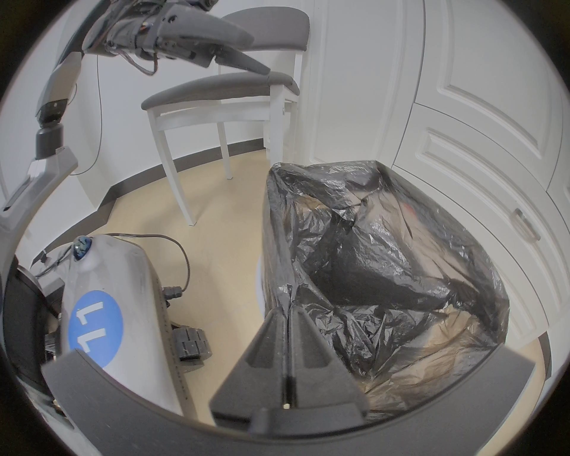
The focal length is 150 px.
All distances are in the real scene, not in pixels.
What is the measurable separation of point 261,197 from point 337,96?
499 mm

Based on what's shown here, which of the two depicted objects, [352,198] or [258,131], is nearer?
[352,198]

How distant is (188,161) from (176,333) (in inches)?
40.84

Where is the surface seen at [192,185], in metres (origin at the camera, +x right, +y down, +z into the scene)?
(-0.507, -0.235, 0.747)

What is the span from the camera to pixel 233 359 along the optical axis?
0.260 meters

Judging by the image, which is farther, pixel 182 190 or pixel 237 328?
pixel 182 190

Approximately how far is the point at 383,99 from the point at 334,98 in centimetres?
18.0

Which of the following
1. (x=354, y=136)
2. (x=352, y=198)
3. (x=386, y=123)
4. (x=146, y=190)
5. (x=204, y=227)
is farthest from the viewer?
(x=146, y=190)

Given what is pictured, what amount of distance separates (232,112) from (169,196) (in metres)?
0.649

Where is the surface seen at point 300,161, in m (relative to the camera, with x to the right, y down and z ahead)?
(0.076, -0.327, 0.714)

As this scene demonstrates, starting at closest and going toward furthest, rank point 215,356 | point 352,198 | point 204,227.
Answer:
point 352,198 < point 215,356 < point 204,227

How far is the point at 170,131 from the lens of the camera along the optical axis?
70.0cm

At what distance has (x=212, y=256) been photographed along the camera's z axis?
44.7 centimetres

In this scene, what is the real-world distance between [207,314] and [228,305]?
0.058 m

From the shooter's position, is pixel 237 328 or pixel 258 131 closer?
pixel 237 328

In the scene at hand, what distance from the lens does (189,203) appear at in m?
0.633

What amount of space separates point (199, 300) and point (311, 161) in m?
0.672

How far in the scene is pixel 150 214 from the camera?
22.72 inches

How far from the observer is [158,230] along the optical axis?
511 millimetres

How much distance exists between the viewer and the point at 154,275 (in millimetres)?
188

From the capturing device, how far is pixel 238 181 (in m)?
0.775

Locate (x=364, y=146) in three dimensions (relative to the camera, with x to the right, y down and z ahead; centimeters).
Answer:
(25.5, -26.3, 42.5)

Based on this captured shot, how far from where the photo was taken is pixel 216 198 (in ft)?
2.176
